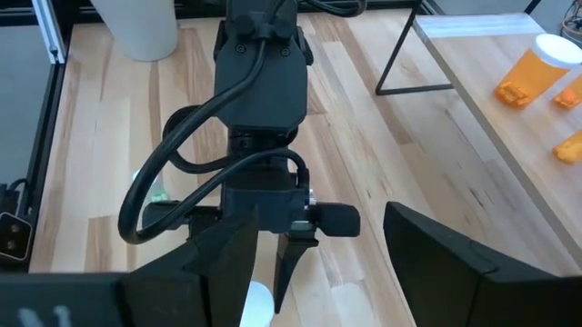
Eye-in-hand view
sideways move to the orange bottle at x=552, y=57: Right 231 mm
